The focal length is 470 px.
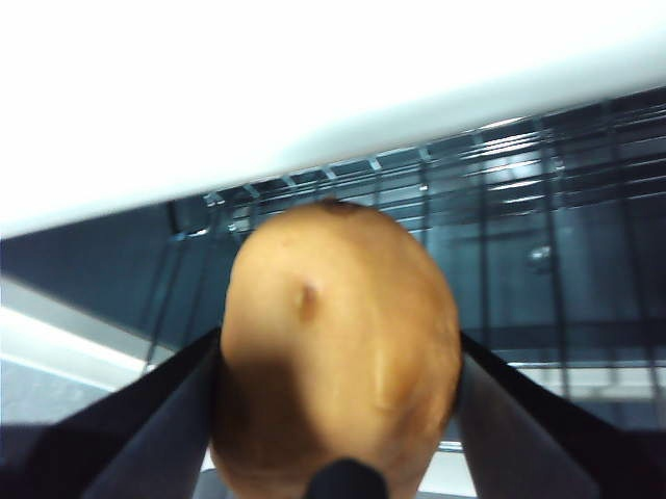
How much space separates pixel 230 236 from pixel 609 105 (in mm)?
207

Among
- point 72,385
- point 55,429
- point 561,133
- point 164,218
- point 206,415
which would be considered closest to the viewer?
point 55,429

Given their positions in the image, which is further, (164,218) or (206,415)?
(164,218)

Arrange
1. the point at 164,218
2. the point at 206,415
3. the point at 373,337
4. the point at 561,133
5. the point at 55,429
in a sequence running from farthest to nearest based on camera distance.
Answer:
the point at 164,218
the point at 561,133
the point at 206,415
the point at 373,337
the point at 55,429

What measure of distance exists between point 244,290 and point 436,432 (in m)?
0.052

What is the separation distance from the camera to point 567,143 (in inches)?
8.70

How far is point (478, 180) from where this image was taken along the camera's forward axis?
23.7 centimetres

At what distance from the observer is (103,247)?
217 millimetres

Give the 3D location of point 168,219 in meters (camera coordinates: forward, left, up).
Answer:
(0.254, 0.094, 0.015)

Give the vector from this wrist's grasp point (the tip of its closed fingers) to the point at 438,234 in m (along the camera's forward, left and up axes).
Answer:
(0.105, -0.050, 0.033)

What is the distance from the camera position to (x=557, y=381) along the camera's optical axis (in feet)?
0.593

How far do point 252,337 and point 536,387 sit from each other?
0.196ft

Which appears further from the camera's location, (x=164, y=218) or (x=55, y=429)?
(x=164, y=218)

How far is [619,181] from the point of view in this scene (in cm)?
20.5

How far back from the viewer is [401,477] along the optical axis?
0.316 ft

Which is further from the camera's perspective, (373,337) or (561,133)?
(561,133)

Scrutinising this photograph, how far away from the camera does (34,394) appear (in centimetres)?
38.4

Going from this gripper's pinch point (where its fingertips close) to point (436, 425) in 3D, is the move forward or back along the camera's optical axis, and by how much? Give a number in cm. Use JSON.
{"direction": "back", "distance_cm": 3.2}

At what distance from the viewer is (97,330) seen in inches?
8.05

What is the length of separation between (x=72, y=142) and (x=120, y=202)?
12mm

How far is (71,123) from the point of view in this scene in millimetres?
76

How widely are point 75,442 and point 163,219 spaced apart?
20.1 cm

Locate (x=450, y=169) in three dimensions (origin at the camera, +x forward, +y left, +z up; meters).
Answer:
(0.244, -0.057, 0.041)

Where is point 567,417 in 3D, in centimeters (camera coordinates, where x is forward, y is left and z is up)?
(8.6, -4.1, -3.1)

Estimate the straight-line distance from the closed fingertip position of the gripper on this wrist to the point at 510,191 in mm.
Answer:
136

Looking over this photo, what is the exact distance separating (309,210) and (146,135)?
41 millimetres

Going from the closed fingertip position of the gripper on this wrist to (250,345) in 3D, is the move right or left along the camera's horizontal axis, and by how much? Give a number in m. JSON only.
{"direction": "left", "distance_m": 0.019}
